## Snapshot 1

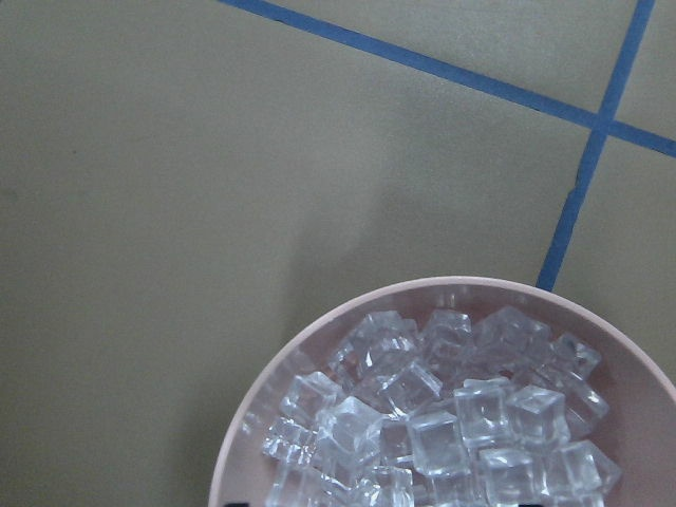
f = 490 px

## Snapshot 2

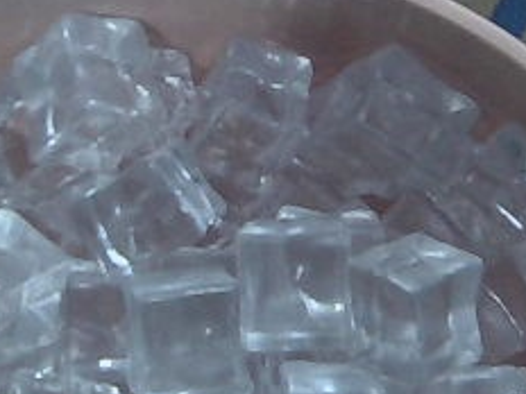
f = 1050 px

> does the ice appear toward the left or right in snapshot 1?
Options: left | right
right
